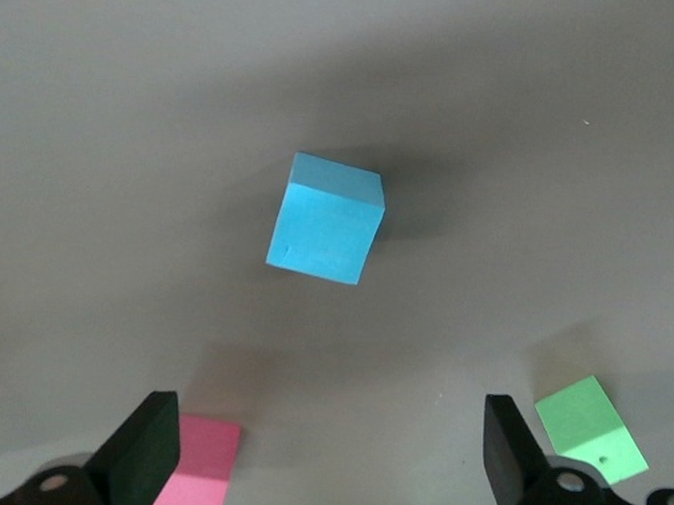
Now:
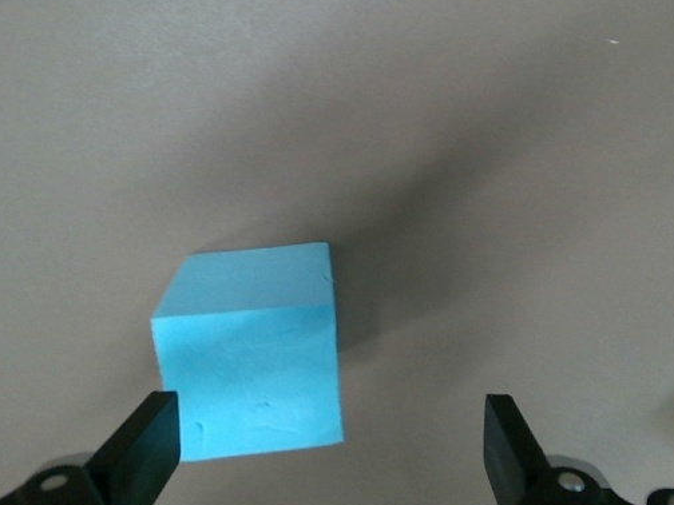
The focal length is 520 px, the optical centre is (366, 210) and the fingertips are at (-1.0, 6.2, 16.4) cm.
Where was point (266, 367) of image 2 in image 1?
[335, 230]
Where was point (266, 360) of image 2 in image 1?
[337, 226]
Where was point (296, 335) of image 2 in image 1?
[358, 219]
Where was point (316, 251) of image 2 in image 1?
[374, 178]
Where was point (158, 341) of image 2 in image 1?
[286, 195]
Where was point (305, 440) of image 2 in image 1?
[337, 276]
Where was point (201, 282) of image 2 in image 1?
[312, 171]
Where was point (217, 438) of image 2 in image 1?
[292, 258]
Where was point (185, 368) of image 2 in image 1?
[293, 214]
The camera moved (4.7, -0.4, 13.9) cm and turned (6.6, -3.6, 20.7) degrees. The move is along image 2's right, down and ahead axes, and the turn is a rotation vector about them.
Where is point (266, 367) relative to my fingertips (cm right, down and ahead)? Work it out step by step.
Same point in image 1: (335, 230)
Lens distortion: small
With the camera's turn undone = (335, 230) rotated by (-6.6, 3.6, -20.7) degrees = (387, 293)
Parallax in x = 387 - 266 = 121 px
Pixels from centre = 387 - 366 = 21 px
Depth = (focal length * move right - pixels from centre * move ahead) / parallax = (520 * 4.7 - 21 * 13.9) / 121 = (2444 - 291.9) / 121 = 2152.1 / 121 = 17.8 cm
Right of the camera = (x - centre x) * depth / focal length = (266 - 366) * 17.8 / 520 = -3.4 cm
Down from the camera = (y - centre y) * depth / focal length = (367 - 210) * 17.8 / 520 = 5.4 cm
From the fingertips = (right, down, depth) - fingertips = (-3.4, 5.4, 17.8) - (-1.0, 6.2, 16.4) = (-2.4, -0.8, 1.4) cm
Would the fingertips close on that exact spot? maybe
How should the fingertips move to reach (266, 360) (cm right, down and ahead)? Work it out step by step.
Same point in image 1: (337, 226)
Lens distortion: small
With the camera's turn undone = (337, 226) rotated by (-6.6, 3.6, -20.7) degrees = (387, 289)
Parallax in x = 387 - 266 = 121 px
Pixels from centre = 387 - 366 = 21 px
Depth = (focal length * move right - pixels from centre * move ahead) / parallax = (520 * 4.7 - 21 * 13.9) / 121 = (2444 - 291.9) / 121 = 2152.1 / 121 = 17.8 cm
Right of the camera = (x - centre x) * depth / focal length = (266 - 366) * 17.8 / 520 = -3.4 cm
Down from the camera = (y - centre y) * depth / focal length = (360 - 210) * 17.8 / 520 = 5.1 cm
From the fingertips = (right, down, depth) - fingertips = (-3.4, 5.1, 17.8) - (-1.0, 6.2, 16.4) = (-2.4, -1.1, 1.4) cm
Would the fingertips close on that exact spot? maybe
